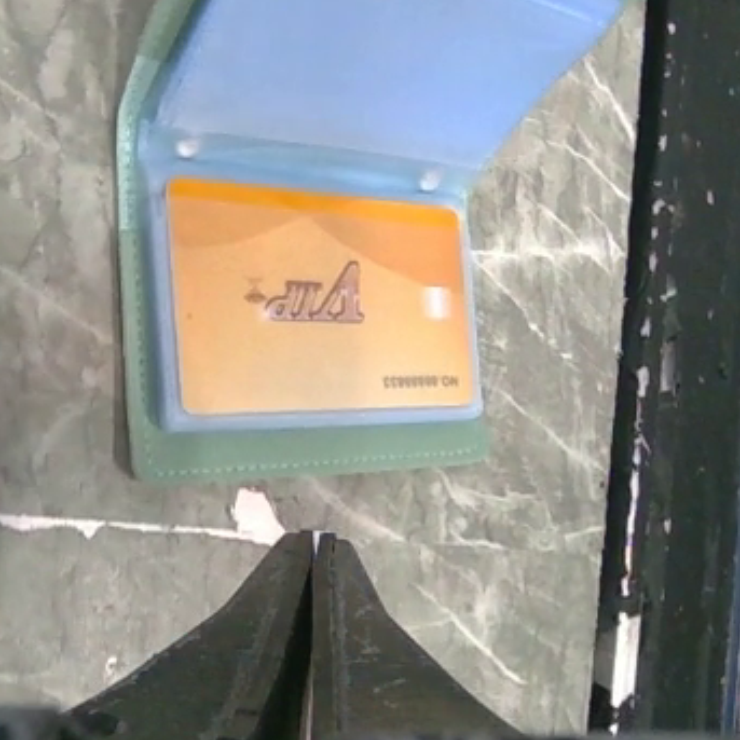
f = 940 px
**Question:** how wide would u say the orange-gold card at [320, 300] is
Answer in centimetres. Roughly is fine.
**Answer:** ~5cm.

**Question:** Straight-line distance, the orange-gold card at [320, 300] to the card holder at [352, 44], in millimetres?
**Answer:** ~59mm.

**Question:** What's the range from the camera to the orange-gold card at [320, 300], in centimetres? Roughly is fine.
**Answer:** ~23cm.

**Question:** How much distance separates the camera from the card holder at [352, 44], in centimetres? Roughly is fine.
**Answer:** ~20cm.

